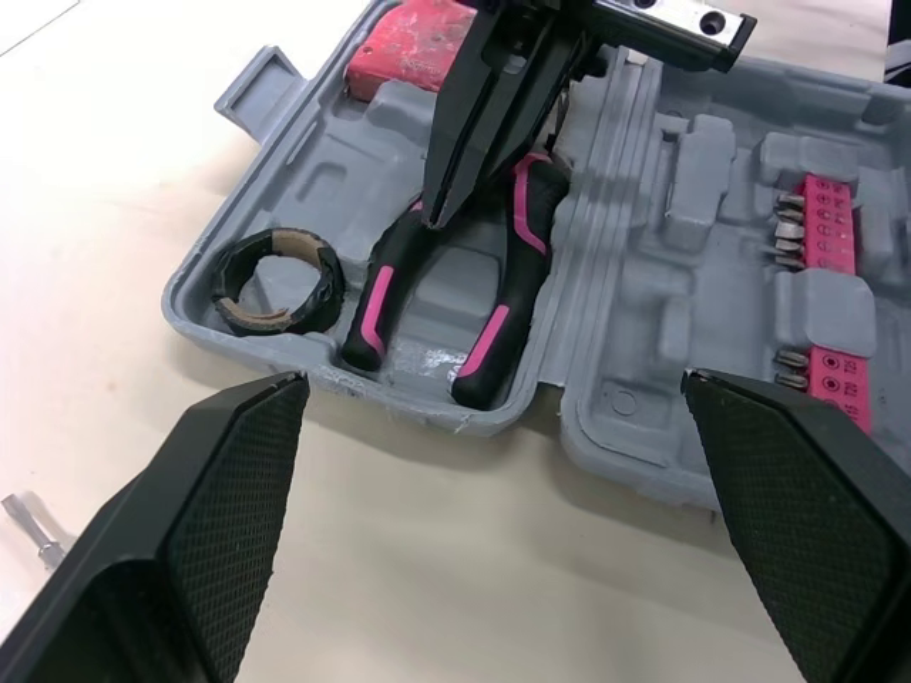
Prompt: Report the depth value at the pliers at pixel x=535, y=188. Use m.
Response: approx. 0.197 meters

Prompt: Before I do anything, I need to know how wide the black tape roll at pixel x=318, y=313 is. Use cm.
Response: approx. 4.3 centimeters

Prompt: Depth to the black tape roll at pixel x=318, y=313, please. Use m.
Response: approx. 0.183 meters

